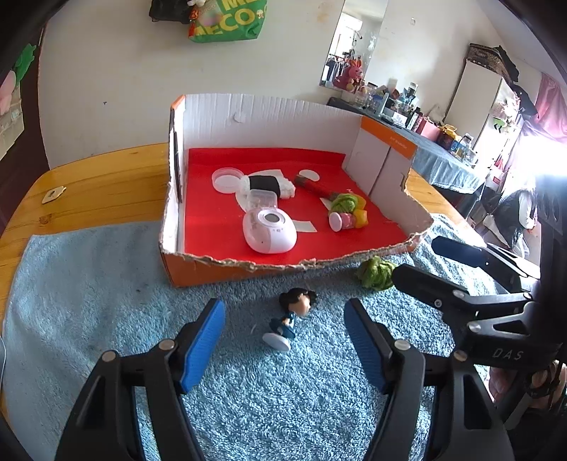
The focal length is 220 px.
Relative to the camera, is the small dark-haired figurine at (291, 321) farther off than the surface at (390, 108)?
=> no
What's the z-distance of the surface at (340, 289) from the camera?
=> 192 mm
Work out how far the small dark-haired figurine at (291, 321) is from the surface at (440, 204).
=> 478 mm
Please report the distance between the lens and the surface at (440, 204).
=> 414 mm
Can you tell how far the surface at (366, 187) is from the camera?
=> 323 mm
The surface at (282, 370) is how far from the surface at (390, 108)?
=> 1440 mm
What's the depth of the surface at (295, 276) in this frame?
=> 193 mm
